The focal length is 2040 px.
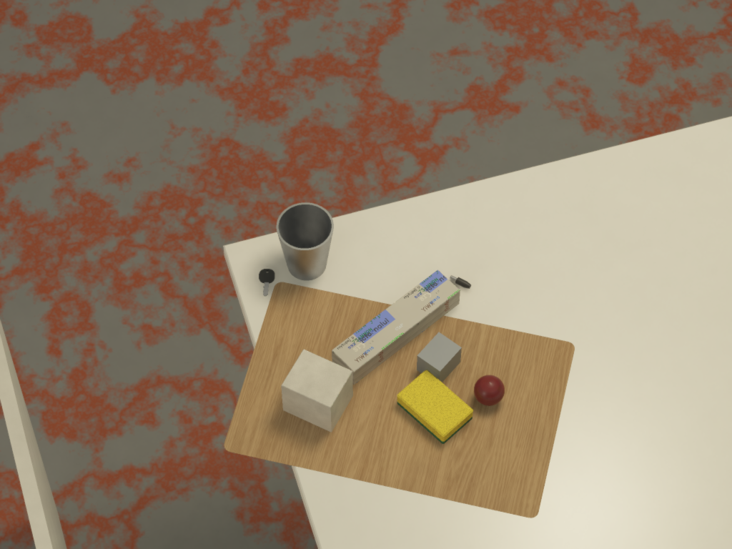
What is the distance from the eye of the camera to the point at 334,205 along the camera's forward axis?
151.58 inches

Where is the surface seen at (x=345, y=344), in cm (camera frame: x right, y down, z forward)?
(-2.8, 9.8, 282.7)

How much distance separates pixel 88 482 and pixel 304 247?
81.3cm

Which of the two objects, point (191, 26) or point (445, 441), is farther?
point (191, 26)

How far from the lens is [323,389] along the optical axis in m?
2.750

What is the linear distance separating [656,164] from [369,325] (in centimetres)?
52.5

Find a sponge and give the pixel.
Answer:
(434, 407)

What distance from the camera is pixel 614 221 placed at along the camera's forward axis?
298.1cm

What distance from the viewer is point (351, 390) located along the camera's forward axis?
2804mm

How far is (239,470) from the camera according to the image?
355.3 centimetres

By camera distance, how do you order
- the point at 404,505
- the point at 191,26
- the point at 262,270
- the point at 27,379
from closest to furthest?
the point at 404,505 → the point at 262,270 → the point at 27,379 → the point at 191,26

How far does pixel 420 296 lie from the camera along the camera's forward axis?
2869mm

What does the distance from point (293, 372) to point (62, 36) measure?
152.7cm

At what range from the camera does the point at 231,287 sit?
12.312 feet

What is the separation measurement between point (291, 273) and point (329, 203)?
0.933m

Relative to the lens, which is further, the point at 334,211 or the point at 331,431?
the point at 334,211

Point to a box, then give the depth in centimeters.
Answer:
[317, 390], 274.9 centimeters

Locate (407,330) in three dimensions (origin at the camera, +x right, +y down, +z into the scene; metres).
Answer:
(0.057, 0.078, 2.839)

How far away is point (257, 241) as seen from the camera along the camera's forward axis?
296.3 centimetres
